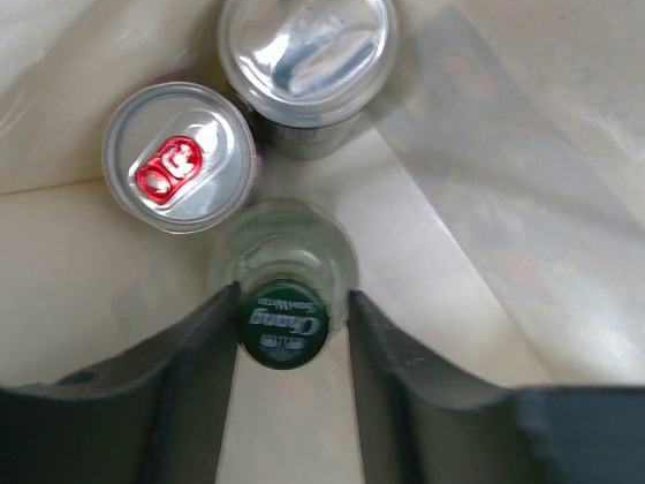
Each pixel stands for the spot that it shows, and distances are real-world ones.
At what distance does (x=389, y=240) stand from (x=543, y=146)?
0.149m

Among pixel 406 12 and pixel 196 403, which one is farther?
pixel 406 12

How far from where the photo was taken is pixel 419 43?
16.3 cm

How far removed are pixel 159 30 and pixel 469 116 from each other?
0.121m

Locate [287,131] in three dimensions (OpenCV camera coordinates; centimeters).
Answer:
(-1.2, -3.8, 15.7)

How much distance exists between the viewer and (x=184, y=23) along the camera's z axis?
13.1cm

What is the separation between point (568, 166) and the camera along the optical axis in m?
0.152

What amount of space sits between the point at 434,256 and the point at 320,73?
0.189 meters

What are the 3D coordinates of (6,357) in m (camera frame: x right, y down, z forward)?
(-0.064, 0.023, 0.089)

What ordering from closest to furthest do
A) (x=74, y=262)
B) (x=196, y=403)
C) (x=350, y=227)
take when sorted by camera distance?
(x=196, y=403), (x=74, y=262), (x=350, y=227)

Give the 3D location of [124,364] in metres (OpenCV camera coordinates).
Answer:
(-0.037, 0.023, 0.082)

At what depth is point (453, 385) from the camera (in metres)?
0.073

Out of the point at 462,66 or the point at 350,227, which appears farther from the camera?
the point at 350,227

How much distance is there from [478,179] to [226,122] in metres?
0.129

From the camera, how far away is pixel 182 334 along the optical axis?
3.88 inches

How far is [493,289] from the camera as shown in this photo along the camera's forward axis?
0.978ft

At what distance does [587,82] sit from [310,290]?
88mm

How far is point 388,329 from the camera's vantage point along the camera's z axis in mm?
106

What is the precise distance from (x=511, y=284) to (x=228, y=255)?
0.178m

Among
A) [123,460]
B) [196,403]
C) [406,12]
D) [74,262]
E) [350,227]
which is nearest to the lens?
[123,460]

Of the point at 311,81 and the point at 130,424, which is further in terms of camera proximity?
the point at 311,81

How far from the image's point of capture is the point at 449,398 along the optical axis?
0.065 metres

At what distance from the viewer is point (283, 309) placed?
0.419 feet
